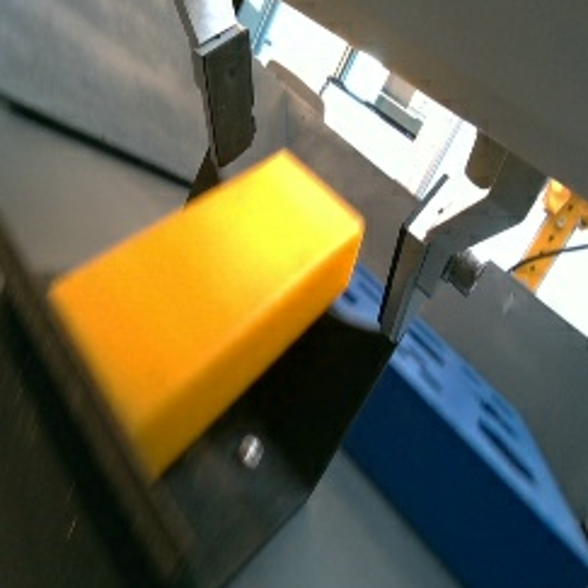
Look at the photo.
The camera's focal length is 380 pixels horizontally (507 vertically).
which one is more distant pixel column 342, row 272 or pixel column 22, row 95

pixel column 22, row 95

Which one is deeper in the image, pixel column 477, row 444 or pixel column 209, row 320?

pixel column 477, row 444

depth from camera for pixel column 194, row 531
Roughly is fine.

around 114 millimetres

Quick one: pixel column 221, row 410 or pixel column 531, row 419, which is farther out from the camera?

pixel column 531, row 419

